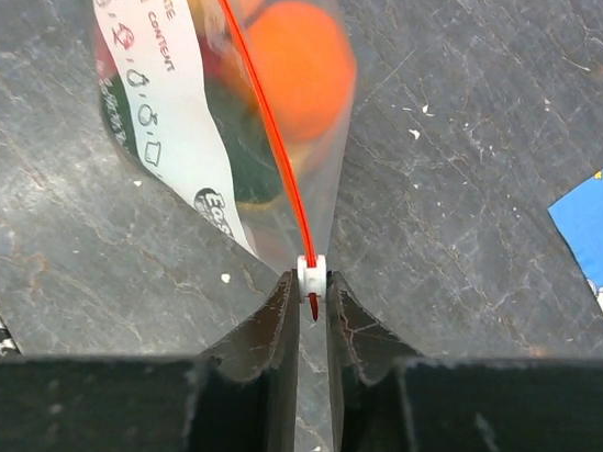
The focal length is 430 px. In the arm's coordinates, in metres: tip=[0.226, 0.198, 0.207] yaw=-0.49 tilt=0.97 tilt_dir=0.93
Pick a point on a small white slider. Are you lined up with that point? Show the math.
Small white slider: pixel (313, 277)
Going straight down, the gripper lands at: (313, 276)
Offset right in the picture ≈ -0.003 m
Offset up in the picture ≈ 0.001 m
Picture right, in the arm's axes = (cos(yaw), sin(yaw)) = (cos(-0.49), sin(-0.49)) = (0.882, -0.471)
Picture up, in the arm's axes = (-sin(yaw), cos(yaw)) = (0.471, 0.882)
Move = offset right × picture right + offset up × picture up = -0.003 × (0.882, -0.471) + 0.001 × (0.471, 0.882) = (-0.002, 0.002) m
New position = tip + move = (0.226, 0.198) + (-0.002, 0.002) = (0.224, 0.200) m
Distance to move = √((-0.002)² + 0.002²) = 0.003 m
Lined up (within 0.02 m)? 0.003 < 0.02, so yes
